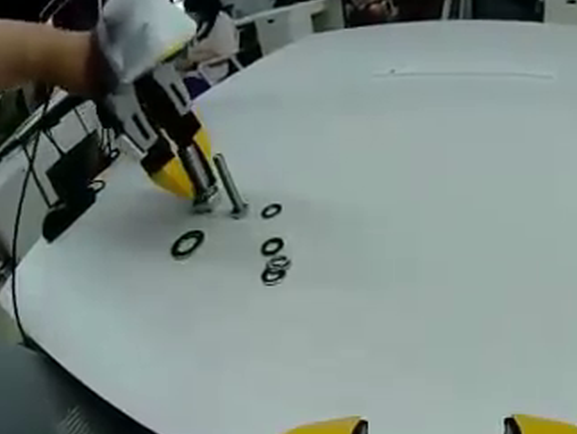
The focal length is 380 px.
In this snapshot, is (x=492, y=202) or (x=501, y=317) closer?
(x=501, y=317)

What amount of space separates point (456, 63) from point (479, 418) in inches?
23.00

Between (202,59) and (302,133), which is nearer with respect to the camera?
(302,133)

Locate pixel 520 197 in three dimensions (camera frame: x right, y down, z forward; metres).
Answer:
(0.171, -0.018, 0.243)

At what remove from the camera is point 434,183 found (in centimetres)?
29.1

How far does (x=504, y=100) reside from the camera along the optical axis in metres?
0.390

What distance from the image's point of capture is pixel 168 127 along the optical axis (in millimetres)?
357

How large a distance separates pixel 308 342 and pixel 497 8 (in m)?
4.529

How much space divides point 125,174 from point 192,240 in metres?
0.330

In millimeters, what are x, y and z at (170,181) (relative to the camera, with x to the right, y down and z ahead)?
(-111, -34, 337)

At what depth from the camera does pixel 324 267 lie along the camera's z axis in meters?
0.254

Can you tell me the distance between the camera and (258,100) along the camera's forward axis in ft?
2.135

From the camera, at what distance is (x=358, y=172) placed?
1.123 feet

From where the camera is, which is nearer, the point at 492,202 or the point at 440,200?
the point at 492,202

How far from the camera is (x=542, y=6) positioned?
2.133 metres

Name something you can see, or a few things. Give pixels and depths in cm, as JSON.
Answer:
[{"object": "white round counter", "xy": [540, 275], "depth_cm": 18.2}]

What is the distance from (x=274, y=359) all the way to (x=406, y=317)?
0.081 metres

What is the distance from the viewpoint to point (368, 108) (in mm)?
469
